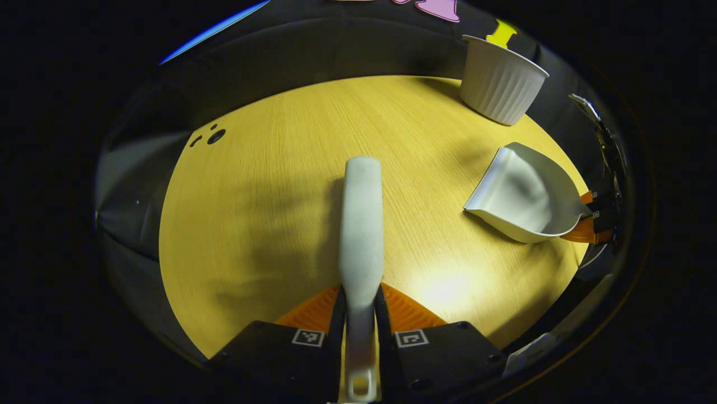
the wood-grain desk at (269,196) depth estimate (inches): 8.1
which nearer the surface at (403,324) vs the surface at (269,320): surface at (403,324)
distance the wood-grain desk at (269,196) to the surface at (312,217) (inches): 2.7
Distance (the surface at (403,324), the surface at (271,221)) (inches): 7.0
range the surface at (299,225) to the surface at (269,320) (inches): 5.1
